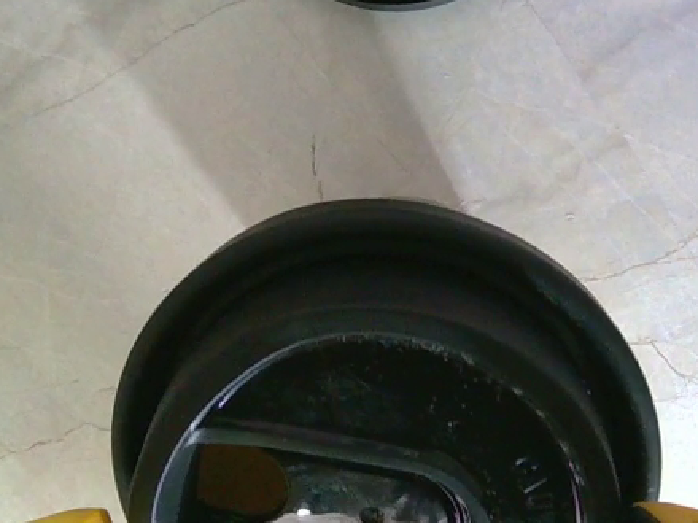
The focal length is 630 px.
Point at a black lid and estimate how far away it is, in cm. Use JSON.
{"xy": [385, 434], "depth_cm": 8.7}
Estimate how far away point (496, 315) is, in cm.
8.4
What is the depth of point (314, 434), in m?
0.087
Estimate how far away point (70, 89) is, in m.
0.196
